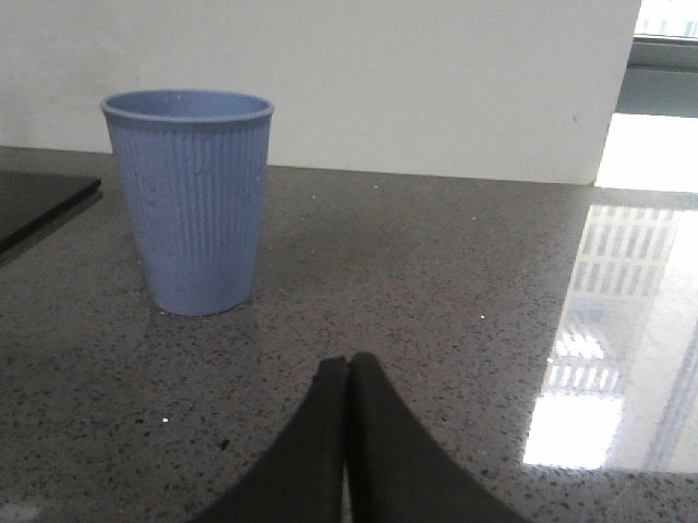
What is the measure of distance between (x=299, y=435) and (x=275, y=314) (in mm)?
216

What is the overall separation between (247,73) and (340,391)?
48.2 centimetres

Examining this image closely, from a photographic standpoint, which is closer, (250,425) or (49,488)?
(49,488)

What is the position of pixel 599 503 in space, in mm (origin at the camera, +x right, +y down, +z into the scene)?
(88, 91, 193)

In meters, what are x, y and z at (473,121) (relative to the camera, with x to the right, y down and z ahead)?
(0.121, -0.129, 0.537)

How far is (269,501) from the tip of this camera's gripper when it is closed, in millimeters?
54

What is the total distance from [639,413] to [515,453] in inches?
2.73

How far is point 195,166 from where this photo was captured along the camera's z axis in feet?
0.778

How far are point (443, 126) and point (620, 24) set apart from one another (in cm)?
18.0

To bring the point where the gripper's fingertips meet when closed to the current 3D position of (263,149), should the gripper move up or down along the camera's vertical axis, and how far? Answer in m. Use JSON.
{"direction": "up", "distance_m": 0.082}

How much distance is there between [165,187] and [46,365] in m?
0.097

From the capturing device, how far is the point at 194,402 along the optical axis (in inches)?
8.97

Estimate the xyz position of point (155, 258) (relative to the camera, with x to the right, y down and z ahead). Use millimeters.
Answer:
(-99, 4, 268)

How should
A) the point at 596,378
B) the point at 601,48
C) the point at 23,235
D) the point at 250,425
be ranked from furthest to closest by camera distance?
the point at 601,48, the point at 23,235, the point at 596,378, the point at 250,425

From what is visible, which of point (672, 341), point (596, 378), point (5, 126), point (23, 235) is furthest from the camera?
point (5, 126)

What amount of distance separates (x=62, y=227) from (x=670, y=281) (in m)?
0.427

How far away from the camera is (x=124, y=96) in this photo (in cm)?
27.3

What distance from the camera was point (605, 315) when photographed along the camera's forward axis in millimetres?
317

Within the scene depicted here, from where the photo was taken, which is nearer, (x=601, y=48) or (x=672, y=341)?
(x=672, y=341)

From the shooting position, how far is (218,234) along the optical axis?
260 millimetres

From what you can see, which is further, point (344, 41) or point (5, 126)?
point (5, 126)

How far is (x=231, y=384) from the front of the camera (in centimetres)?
24.0

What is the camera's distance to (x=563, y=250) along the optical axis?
40.3cm

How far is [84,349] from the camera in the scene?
10.14 inches

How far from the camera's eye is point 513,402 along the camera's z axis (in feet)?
0.788

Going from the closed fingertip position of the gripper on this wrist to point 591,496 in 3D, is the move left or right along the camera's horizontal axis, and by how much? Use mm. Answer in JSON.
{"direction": "right", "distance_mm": 86}

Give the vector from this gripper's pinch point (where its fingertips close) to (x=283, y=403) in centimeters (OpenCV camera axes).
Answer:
(-3.1, 3.4, 11.3)
